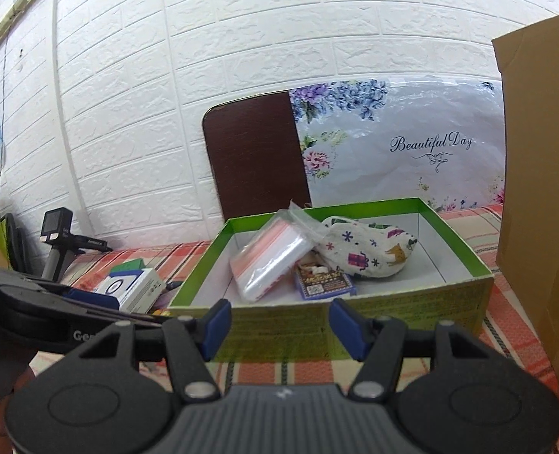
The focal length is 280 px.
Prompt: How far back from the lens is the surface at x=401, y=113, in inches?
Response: 17.0 inches

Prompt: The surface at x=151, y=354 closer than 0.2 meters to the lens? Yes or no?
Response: yes

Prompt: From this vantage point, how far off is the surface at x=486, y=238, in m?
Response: 0.338 meters

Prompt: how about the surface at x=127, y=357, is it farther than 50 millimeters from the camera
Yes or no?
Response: yes

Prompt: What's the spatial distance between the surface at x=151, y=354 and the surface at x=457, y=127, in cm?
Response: 55.0 centimeters

